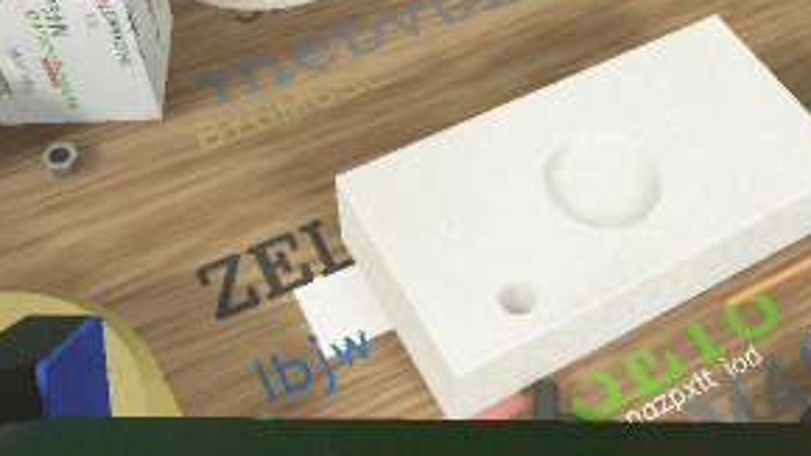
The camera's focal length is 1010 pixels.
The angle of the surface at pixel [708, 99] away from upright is 90°.
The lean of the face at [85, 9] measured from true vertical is 0°.
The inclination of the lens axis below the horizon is 58°.
